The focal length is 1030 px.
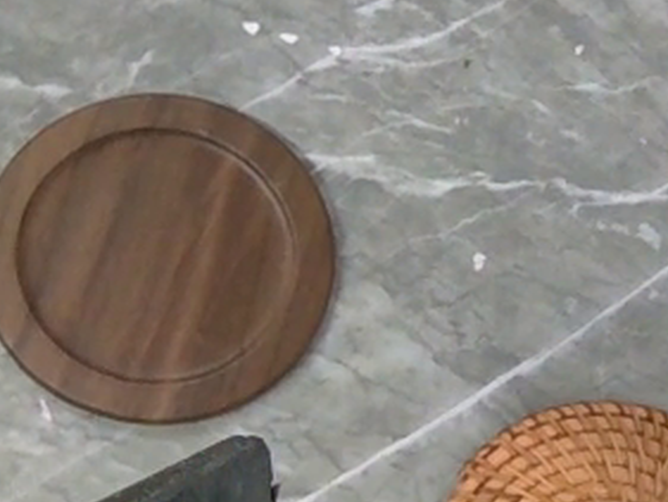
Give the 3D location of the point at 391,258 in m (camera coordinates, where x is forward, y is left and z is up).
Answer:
(0.307, -0.017, -0.002)

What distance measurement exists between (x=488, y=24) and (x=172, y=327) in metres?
0.129

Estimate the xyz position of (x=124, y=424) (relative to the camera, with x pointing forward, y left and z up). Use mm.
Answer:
(296, 54, -47)

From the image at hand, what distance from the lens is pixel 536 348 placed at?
30.2 centimetres

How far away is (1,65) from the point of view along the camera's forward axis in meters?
0.314

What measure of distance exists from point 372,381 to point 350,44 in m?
0.100

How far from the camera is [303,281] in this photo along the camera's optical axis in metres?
0.299

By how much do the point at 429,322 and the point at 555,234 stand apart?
0.047m

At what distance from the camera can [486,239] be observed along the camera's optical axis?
0.309m

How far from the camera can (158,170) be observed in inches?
11.98

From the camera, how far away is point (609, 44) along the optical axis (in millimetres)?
322

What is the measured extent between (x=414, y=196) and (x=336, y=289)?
0.036 m

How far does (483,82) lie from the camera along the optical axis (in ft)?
1.043

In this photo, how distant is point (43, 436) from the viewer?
0.295 meters

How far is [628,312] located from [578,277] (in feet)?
0.062

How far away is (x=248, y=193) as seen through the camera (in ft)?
0.995

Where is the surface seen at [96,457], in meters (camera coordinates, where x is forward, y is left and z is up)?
(0.294, 0.060, -0.055)

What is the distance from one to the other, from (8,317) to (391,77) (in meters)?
0.123
